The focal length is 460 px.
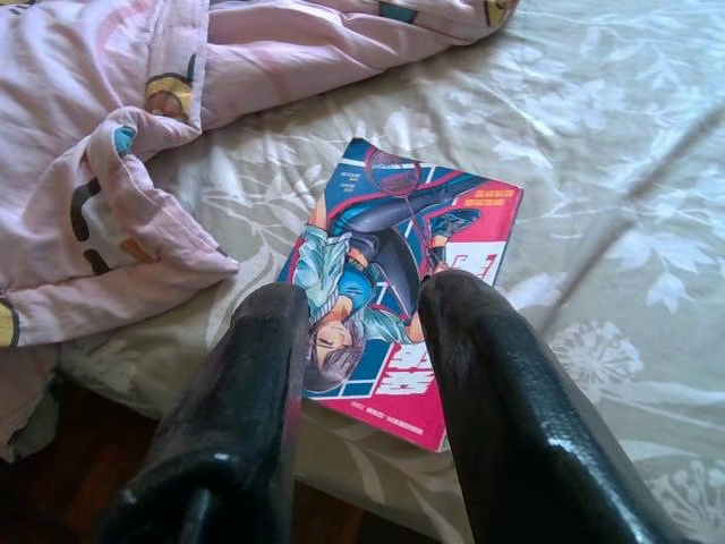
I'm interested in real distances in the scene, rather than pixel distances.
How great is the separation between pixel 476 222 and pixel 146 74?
0.951 feet

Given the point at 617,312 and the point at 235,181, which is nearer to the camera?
the point at 617,312

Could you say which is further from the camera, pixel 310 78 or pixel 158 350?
pixel 310 78

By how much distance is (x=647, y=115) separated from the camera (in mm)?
387

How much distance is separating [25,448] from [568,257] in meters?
0.52

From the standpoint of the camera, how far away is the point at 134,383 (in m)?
0.35

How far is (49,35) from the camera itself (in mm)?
363

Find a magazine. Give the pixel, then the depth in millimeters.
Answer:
(402, 283), 320 millimeters

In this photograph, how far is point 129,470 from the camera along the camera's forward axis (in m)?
0.74

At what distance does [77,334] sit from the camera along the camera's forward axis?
0.33 metres

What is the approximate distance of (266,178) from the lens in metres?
0.38

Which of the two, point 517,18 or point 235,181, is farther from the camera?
point 517,18

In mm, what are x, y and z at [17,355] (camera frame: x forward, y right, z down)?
(365, -275, 70)

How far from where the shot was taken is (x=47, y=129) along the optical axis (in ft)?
1.15

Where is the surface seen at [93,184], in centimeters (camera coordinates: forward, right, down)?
(32.1, -18.9, -5.9)

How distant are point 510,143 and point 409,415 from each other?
24.2cm

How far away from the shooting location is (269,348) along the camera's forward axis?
0.07 m

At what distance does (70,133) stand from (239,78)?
138 millimetres
